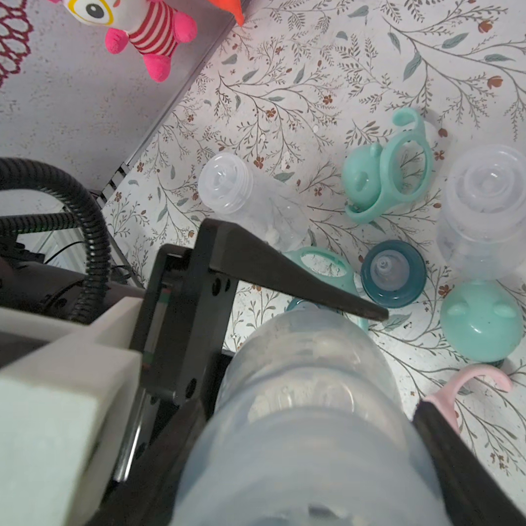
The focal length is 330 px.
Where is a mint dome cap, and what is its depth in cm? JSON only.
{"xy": [479, 320], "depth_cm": 27.1}
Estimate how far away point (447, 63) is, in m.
0.40
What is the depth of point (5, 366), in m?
0.06
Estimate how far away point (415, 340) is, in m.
0.34
